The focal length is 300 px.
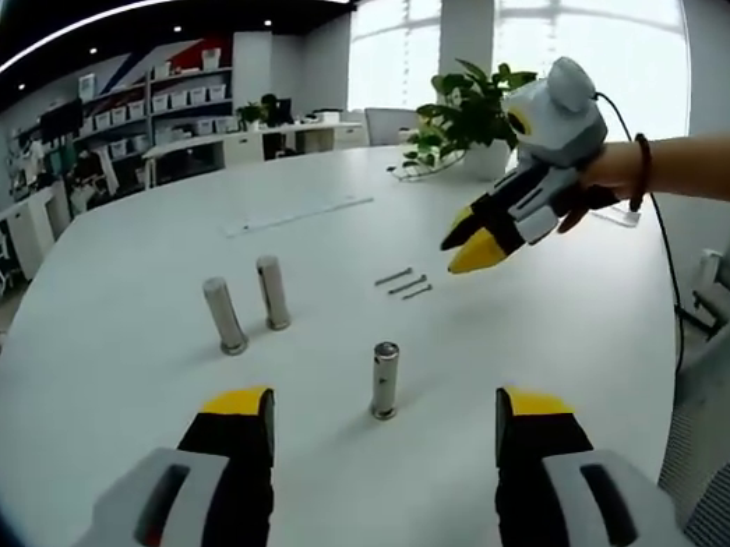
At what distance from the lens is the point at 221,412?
0.270ft

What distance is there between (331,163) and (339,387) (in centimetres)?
80.8

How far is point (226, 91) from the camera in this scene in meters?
4.128

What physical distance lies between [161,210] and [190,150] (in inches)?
146.53

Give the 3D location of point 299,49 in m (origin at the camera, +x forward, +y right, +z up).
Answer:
(4.554, -1.374, 4.436)

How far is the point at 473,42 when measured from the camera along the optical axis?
202.1cm

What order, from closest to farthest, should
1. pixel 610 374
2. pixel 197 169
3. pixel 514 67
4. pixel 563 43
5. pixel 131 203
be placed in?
1. pixel 610 374
2. pixel 131 203
3. pixel 563 43
4. pixel 514 67
5. pixel 197 169

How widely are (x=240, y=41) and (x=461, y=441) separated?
242.09 inches

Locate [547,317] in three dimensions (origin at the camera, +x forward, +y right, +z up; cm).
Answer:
(26.4, 18.9, -4.8)

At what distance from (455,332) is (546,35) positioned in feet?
8.961

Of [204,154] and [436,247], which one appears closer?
[436,247]

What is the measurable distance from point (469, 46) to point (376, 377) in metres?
3.082

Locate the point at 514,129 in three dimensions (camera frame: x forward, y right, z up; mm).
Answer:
(202, 124, 120)

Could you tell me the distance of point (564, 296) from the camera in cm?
29.5

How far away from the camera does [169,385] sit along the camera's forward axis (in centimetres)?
18.9

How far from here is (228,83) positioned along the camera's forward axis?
13.321 feet

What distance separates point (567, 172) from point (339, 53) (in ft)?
16.712

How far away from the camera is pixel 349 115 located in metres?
3.940

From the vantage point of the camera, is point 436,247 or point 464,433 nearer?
point 464,433

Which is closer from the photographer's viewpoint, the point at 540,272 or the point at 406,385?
the point at 406,385

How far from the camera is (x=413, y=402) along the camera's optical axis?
192mm

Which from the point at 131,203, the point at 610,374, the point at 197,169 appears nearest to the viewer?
the point at 610,374

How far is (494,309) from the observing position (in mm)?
280
